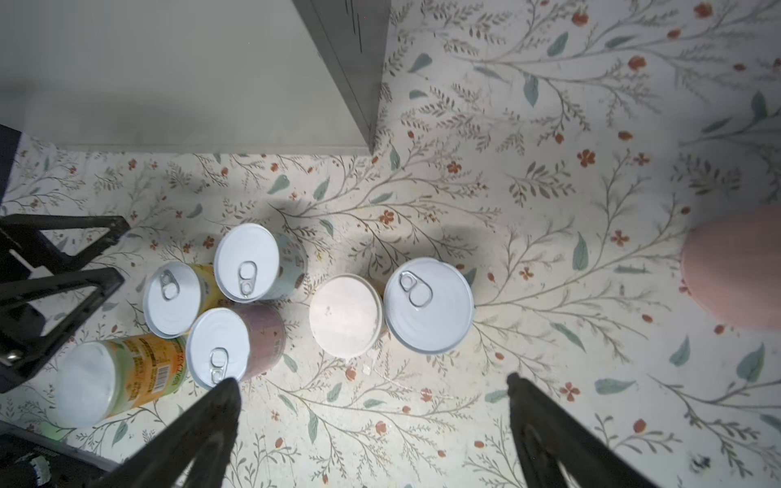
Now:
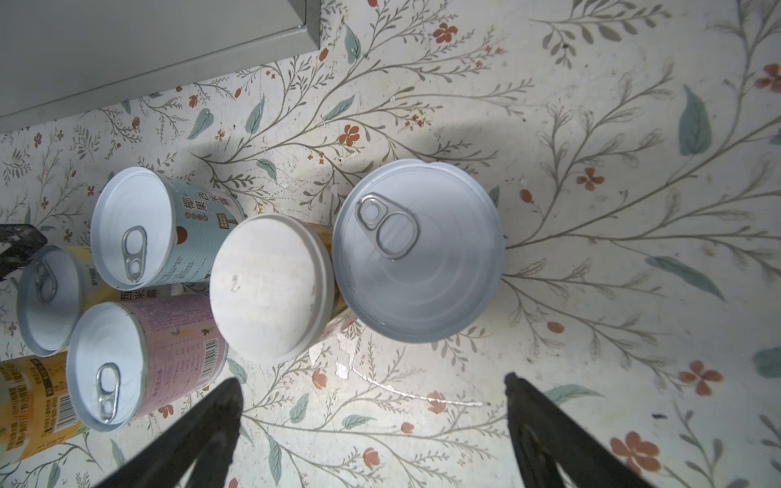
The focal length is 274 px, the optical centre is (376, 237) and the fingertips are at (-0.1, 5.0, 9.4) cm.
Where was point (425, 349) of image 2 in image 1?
[422, 361]
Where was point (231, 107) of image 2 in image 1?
[304, 178]
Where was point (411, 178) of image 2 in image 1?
[431, 267]
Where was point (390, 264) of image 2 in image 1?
[415, 310]
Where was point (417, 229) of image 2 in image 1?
[431, 294]
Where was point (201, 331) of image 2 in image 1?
[273, 333]
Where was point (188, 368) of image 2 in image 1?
[266, 357]
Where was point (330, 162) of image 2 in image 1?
[372, 232]
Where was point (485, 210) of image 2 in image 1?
[467, 292]
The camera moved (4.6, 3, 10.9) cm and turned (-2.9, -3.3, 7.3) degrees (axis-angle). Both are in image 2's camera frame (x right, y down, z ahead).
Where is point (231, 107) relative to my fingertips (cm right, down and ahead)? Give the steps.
Match in image 1: (304, 178)
Lens distortion: small
Without the rotation = (304, 178) rotated by (2.9, 3.3, -7.3) degrees = (312, 173)
Disparity in x = 312 - 231 = 81 px
Pixels from centre = 312 - 376 = -64 px
Depth = (focal length * move right - pixels from centre * move ahead) / disparity = (274 * 4.6 - (-64) * 10.9) / 81 = (1260.4 - (-697.6)) / 81 = 1958 / 81 = 24.2 cm
Right of the camera ~ -12.8 cm
Down from the camera ~ -10.8 cm
From the fingertips = (right, down, depth) - fingertips = (-12.8, -10.8, 24.2) - (-0.1, 5.0, 9.4) = (-12.7, -15.8, 14.8) cm
Between the fingers? no
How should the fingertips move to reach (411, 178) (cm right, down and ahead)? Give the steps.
Match in image 1: (431, 267)
Lens distortion: small, but non-square pixels can throw off triangulation
Estimated depth ~ 12.2 cm
Right of the camera = (x - centre x) * depth / focal length = (411 - 376) * 12.2 / 274 = 1.6 cm
Down from the camera = (y - centre y) * depth / focal length = (178 - 237) * 12.2 / 274 = -2.6 cm
From the fingertips = (right, down, depth) - fingertips = (1.6, -2.6, 12.2) - (-0.1, 5.0, 9.4) = (1.7, -7.6, 2.8) cm
Between the fingers? no
